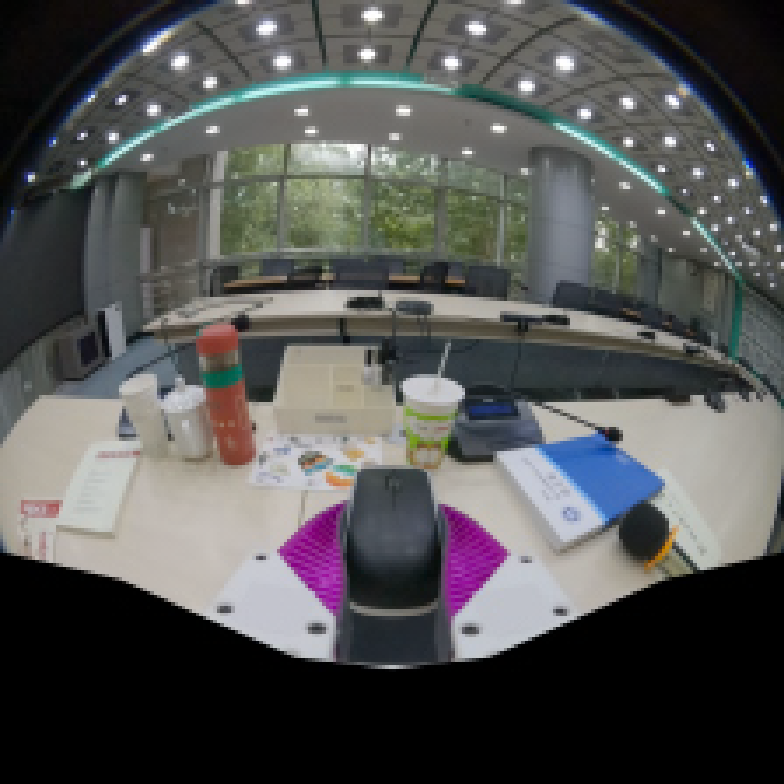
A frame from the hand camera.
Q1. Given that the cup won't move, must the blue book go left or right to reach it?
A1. Left

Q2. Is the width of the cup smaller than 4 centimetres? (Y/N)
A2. N

